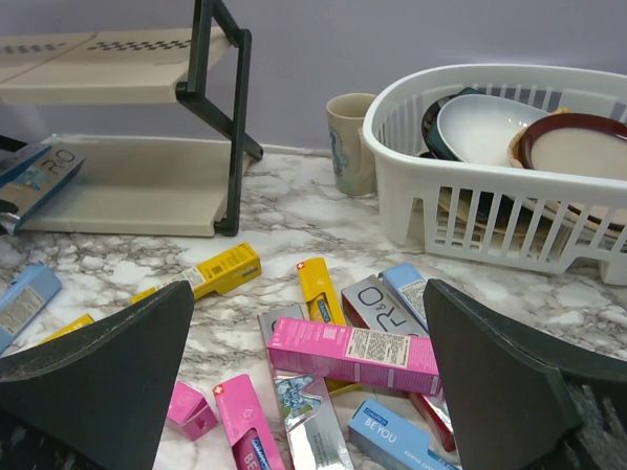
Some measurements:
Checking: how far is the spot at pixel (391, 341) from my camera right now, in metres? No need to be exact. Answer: roughly 0.37 m
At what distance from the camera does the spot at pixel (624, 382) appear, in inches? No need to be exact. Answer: roughly 2 in
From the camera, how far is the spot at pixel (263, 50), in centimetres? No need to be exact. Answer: roughly 71 cm
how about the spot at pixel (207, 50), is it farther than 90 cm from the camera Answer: no
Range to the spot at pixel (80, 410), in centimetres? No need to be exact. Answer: roughly 8 cm
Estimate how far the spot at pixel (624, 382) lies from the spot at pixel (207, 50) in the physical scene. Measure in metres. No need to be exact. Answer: roughly 0.53 m
